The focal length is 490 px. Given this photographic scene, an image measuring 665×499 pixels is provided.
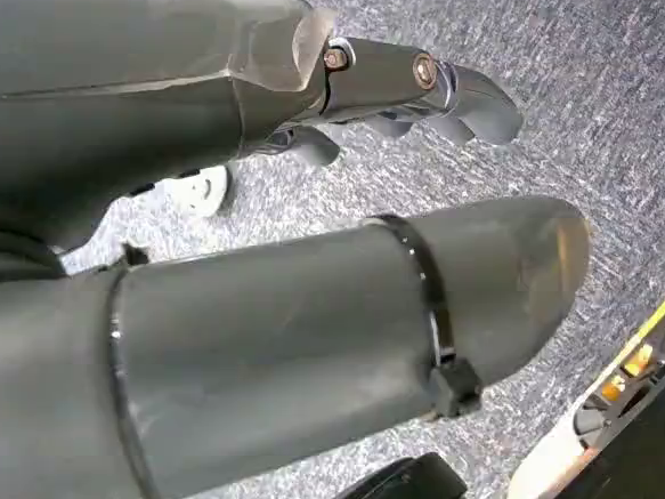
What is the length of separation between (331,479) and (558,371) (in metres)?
0.476

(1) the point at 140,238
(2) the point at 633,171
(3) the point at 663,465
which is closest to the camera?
(3) the point at 663,465

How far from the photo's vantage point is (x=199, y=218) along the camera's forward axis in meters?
1.121

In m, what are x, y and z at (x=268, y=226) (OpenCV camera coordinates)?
(-0.118, -0.044, 0.967)

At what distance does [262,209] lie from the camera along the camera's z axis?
979 mm

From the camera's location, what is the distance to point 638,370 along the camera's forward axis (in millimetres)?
519

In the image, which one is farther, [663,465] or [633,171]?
[633,171]

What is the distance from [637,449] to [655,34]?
1.831 feet

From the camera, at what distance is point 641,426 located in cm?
15.1

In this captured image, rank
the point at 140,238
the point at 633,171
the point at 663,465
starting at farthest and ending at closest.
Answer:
1. the point at 140,238
2. the point at 633,171
3. the point at 663,465

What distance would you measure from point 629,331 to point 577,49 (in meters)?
0.354

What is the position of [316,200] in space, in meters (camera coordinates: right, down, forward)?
(-0.025, -0.087, 0.880)

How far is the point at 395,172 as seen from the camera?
30.13 inches

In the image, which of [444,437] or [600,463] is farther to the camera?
[444,437]

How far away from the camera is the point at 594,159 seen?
0.563 metres

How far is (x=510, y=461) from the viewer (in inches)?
25.39

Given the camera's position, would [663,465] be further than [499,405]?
No

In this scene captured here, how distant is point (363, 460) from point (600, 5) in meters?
0.760

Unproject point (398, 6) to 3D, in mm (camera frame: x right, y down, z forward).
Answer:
(104, -377, 752)

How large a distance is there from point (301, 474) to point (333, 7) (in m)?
0.841

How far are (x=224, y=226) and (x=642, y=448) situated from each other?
3.216 ft

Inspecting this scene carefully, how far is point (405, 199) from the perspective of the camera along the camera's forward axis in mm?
753

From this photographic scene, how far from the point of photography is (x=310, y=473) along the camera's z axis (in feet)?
2.987
